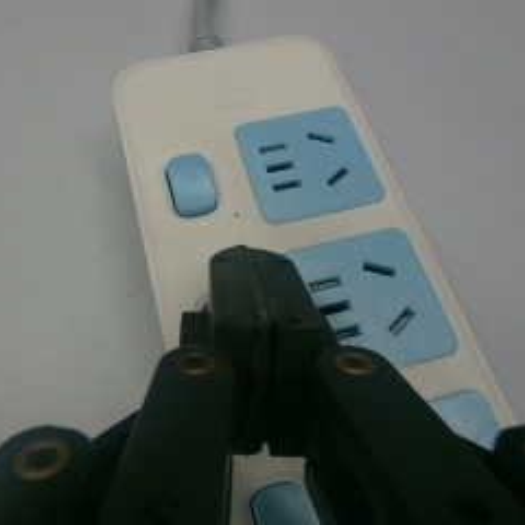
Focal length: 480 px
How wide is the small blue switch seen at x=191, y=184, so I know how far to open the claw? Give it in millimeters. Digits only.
12

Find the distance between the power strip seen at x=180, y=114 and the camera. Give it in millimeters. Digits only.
139

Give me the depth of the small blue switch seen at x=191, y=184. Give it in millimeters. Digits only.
126

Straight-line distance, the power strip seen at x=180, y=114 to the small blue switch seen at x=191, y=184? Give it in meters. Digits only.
0.026

